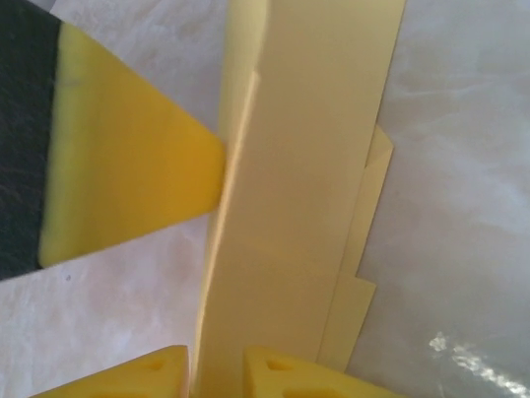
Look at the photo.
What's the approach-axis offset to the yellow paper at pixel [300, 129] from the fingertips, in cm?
around 5 centimetres
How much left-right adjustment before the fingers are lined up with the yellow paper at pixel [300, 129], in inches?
right by 1 inch
